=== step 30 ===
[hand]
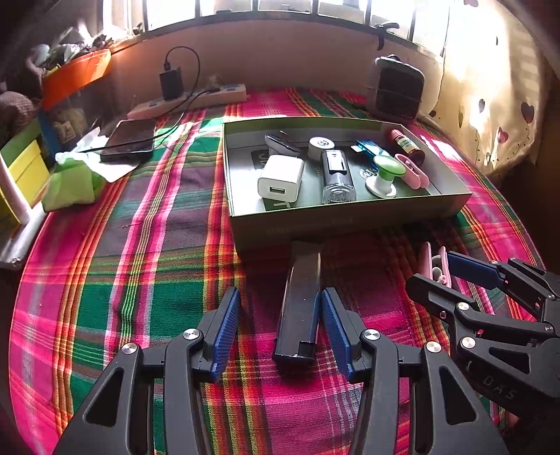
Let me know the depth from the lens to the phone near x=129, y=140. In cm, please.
22.4 centimetres.

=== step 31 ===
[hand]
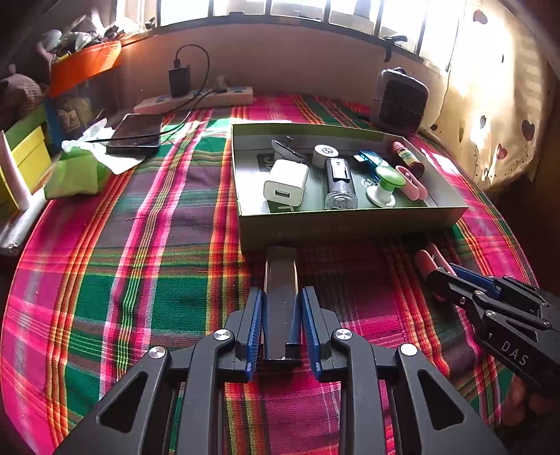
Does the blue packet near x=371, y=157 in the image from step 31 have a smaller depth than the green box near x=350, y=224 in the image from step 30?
No.

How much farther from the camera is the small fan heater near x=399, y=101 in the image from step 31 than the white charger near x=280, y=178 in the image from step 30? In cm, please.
14.9 centimetres.

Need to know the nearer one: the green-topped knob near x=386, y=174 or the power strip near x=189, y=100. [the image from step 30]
The green-topped knob.

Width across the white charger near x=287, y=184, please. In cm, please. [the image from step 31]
3.1 centimetres.

